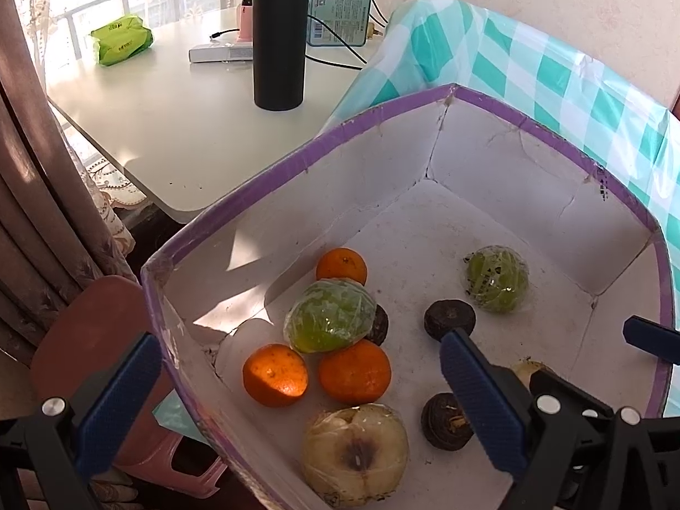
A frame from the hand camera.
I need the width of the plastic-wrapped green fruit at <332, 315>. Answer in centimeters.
5.5 centimeters
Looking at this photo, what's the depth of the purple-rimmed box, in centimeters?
33.9 centimeters
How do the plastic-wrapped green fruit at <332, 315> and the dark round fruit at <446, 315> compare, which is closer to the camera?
The plastic-wrapped green fruit
